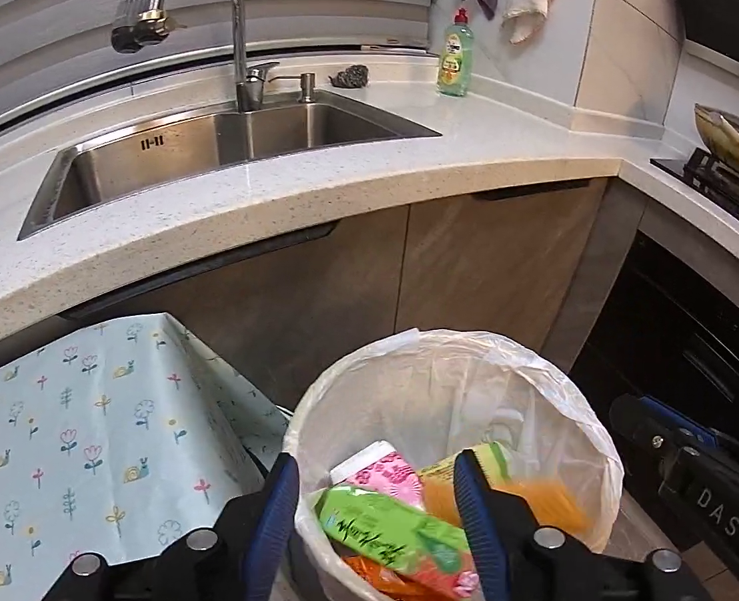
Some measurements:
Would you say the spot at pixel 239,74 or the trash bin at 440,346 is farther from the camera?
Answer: spot at pixel 239,74
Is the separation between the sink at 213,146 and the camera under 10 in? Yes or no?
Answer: No
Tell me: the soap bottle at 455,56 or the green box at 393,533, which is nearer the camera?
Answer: green box
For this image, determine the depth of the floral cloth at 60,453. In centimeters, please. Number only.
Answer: 22.0
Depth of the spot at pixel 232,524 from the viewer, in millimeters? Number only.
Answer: 79
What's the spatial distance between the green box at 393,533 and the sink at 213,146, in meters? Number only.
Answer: 0.771
